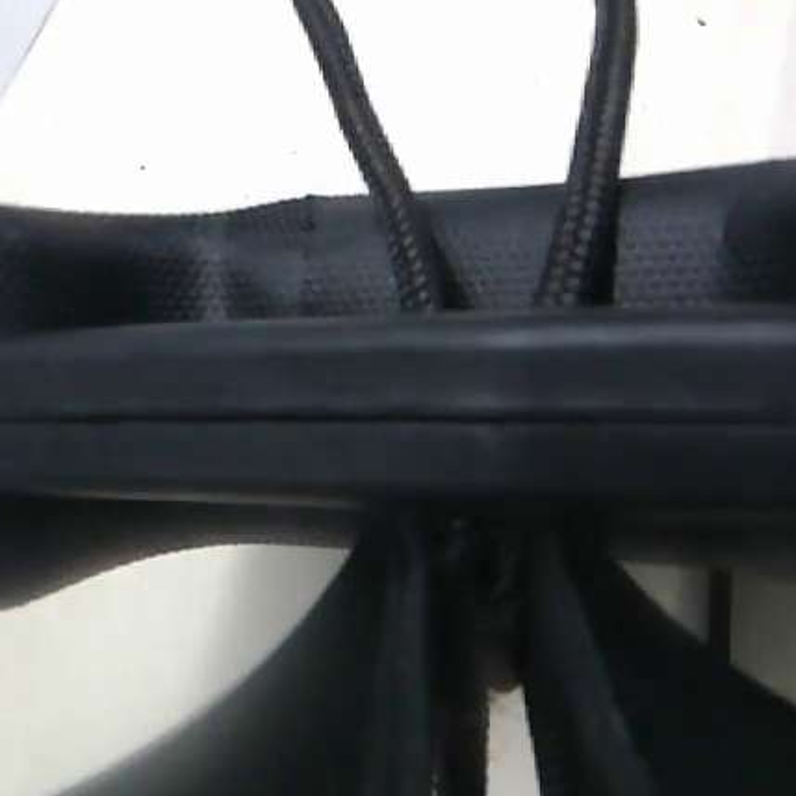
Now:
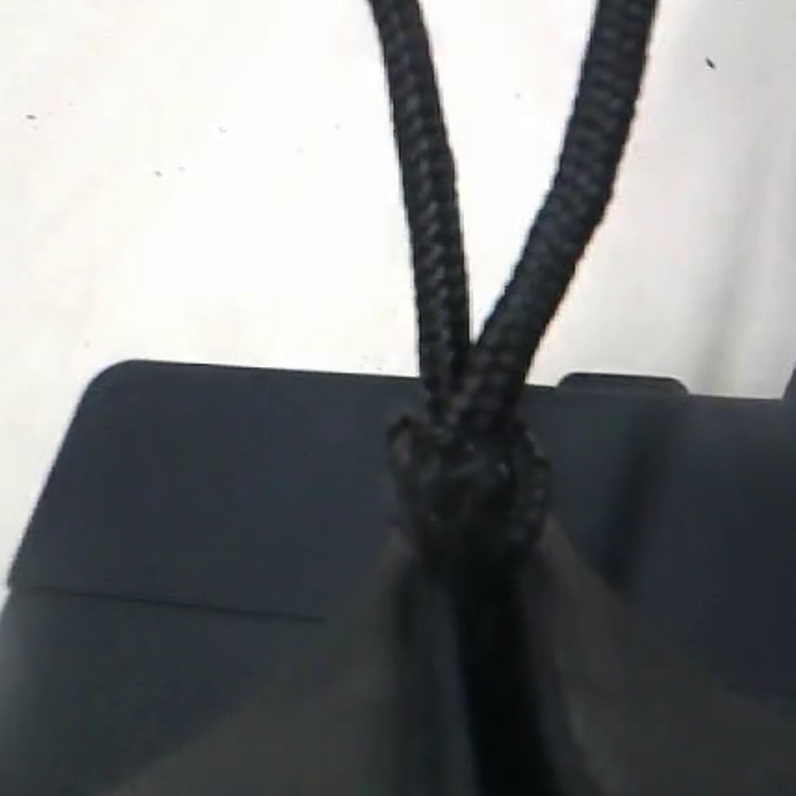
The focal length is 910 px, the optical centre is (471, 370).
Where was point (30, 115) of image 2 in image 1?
[137, 162]
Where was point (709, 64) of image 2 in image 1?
[701, 23]
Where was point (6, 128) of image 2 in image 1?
[120, 176]
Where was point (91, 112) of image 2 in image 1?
[185, 151]
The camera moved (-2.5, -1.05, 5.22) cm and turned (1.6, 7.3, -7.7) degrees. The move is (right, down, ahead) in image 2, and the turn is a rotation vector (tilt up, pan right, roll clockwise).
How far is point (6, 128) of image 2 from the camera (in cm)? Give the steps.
Match in image 1: (120, 176)
Lens distortion: small
Without the rotation = (120, 176) rotated by (-1.6, -7.3, 7.7) degrees = (12, 136)
Shift in y = 136 - 128 = 8 px, too small to triangulate
Estimated depth ≈ 37.9 cm
